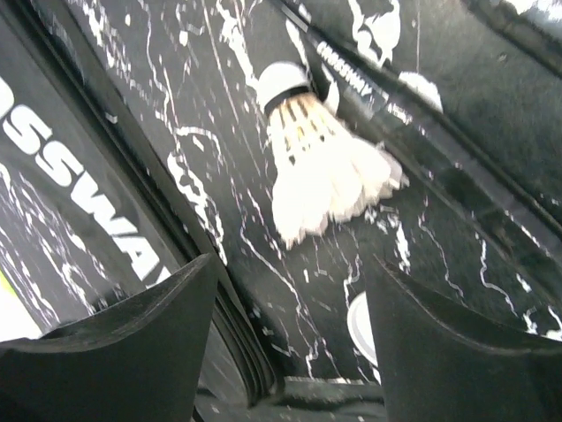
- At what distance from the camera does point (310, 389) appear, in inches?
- I'd say 12.3 in.
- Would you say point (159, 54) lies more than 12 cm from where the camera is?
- Yes.
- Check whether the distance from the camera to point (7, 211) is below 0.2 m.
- No.
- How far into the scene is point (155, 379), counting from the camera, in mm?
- Point (155, 379) sits about 81 mm away.
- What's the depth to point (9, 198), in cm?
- 48.5 cm or so.
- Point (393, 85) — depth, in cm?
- I'd say 15.8 cm.
